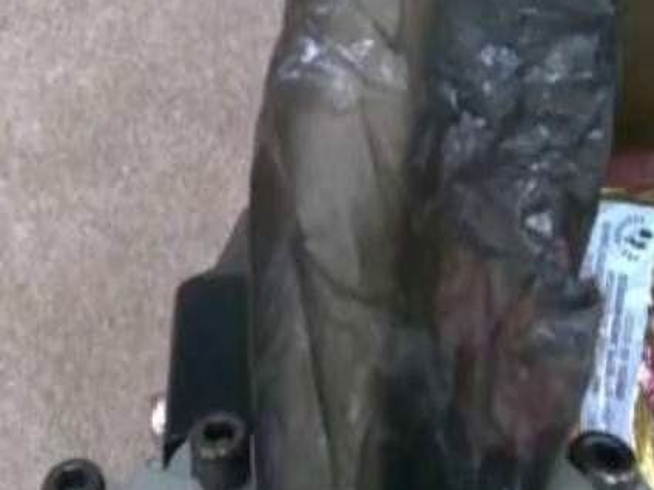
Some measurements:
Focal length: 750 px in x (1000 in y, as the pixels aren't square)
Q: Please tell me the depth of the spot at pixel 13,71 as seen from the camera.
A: 55.3 cm, roughly.
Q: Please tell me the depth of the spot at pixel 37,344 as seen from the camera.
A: 46.7 cm, roughly.
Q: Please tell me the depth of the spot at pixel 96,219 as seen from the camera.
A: 51.7 cm, roughly.
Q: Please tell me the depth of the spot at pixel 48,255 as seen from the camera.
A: 49.6 cm, roughly.
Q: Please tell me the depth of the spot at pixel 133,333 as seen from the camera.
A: 48.6 cm, roughly.
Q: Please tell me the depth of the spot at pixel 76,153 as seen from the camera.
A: 53.7 cm, roughly.
